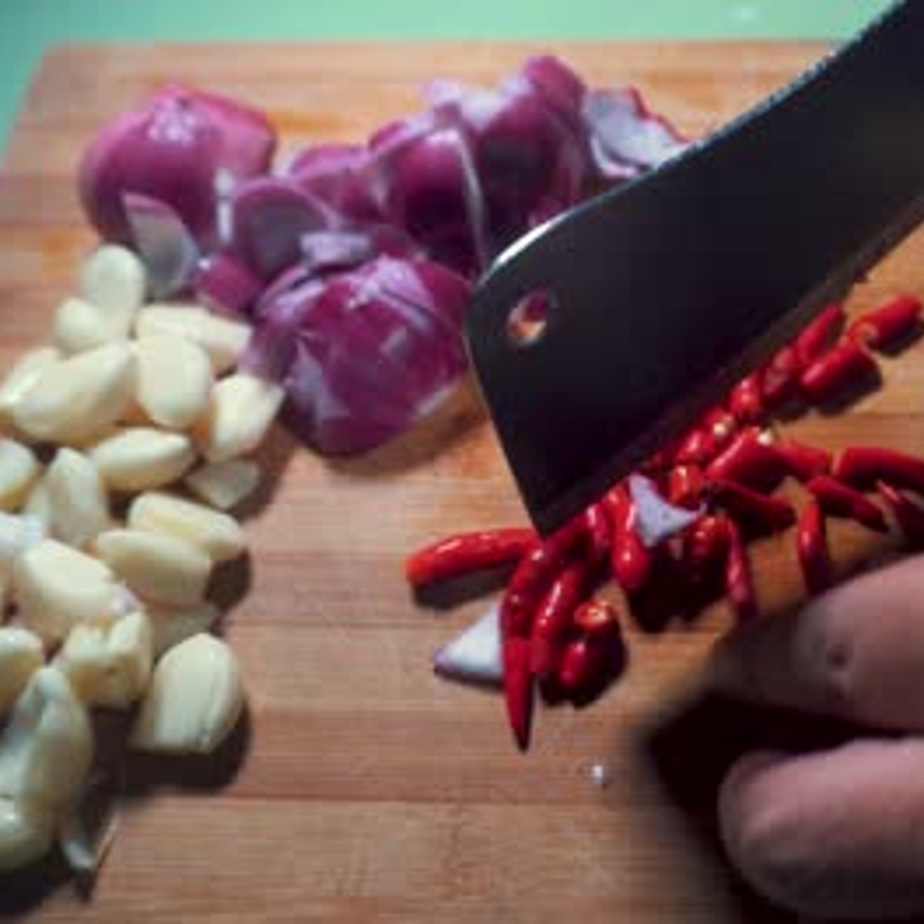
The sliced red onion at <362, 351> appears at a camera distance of 499 mm.
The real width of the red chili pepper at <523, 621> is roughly 7 mm.
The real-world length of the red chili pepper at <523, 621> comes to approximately 46 mm.
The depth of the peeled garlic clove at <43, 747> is 444 mm.
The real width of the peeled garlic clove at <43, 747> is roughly 18 mm.
